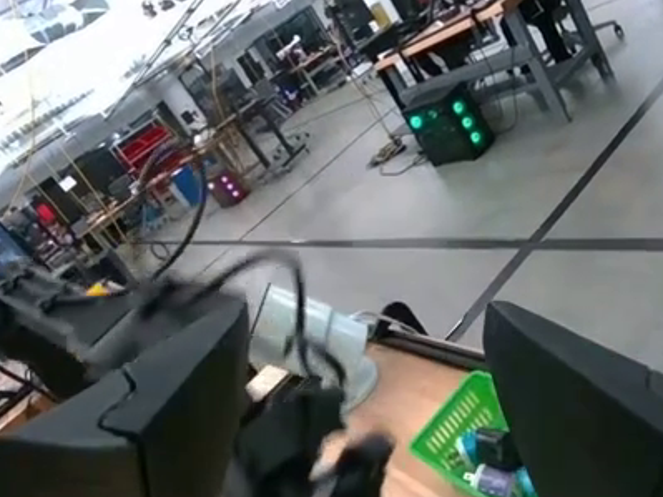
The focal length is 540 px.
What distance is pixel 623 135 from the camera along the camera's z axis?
106.63 inches

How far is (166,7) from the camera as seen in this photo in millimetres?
4892

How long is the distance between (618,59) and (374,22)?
1666 mm

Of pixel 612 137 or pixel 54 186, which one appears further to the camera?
pixel 54 186

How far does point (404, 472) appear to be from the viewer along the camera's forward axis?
1.944ft

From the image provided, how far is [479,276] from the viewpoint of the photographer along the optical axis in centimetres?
241.8

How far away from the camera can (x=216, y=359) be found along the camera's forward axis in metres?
0.084

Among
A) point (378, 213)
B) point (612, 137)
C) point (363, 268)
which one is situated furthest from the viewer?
point (378, 213)

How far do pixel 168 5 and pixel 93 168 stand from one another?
1.668 meters

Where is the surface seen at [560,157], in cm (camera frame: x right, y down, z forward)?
(122.6, -49.0, 287.8)

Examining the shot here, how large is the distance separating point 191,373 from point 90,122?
540.2 centimetres

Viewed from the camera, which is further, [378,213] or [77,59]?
[77,59]

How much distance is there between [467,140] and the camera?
11.511 feet

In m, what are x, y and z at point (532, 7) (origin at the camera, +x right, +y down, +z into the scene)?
(1.189, -1.426, 3.145)

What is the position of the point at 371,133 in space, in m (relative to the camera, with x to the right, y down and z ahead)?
(0.403, -1.163, 5.432)

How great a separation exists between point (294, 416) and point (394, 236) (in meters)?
2.965

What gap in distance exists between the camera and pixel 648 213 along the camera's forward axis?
2111 mm

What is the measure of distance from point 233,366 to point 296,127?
5.815 metres

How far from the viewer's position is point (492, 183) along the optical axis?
3.093 m

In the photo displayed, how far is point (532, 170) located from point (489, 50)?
3.436 feet

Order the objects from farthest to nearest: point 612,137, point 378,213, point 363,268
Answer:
1. point 378,213
2. point 363,268
3. point 612,137

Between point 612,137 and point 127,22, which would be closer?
point 612,137

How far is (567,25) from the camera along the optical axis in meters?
3.361
